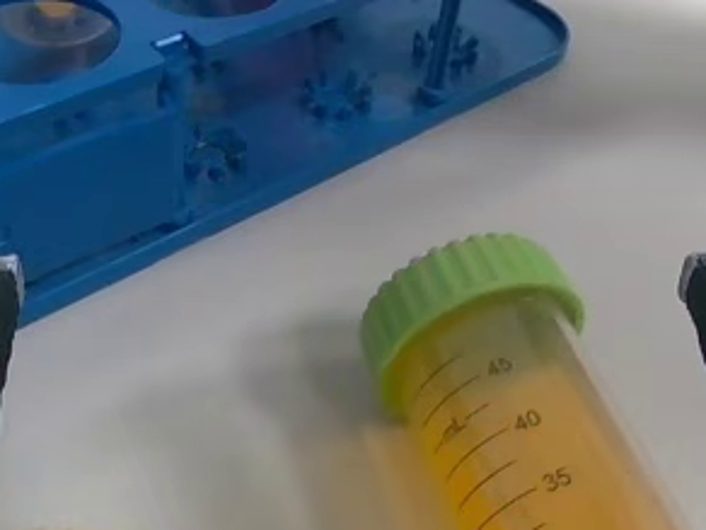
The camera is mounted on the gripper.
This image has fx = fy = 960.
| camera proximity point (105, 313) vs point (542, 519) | point (542, 519) |
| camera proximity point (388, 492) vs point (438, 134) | point (388, 492) |
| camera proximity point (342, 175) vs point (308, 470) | point (308, 470) |
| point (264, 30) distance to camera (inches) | 6.5 |
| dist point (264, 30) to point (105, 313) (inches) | 2.3 |
